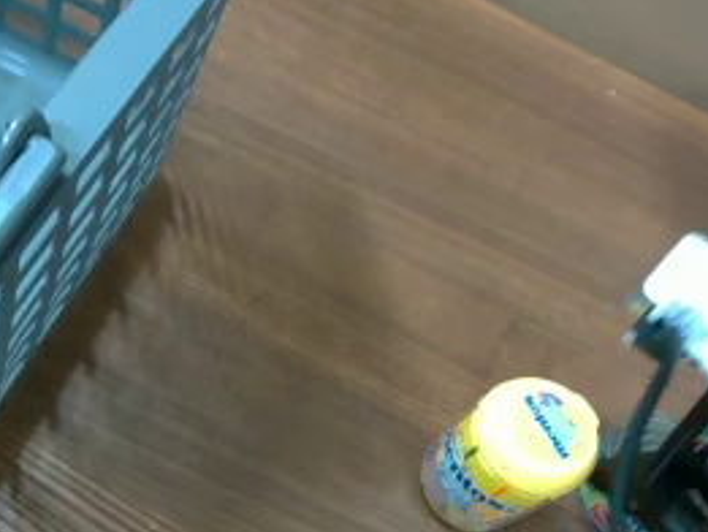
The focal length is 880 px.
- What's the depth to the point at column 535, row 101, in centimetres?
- That's 68.9 centimetres.
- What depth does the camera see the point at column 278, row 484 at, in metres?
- That's 0.467 metres.
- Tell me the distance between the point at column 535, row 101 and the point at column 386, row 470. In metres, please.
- It's about 0.332 metres.
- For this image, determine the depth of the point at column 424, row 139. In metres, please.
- Looks like 0.632 metres.
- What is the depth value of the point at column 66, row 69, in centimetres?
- Maybe 52.2 centimetres.
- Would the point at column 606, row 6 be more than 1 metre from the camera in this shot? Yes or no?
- No.
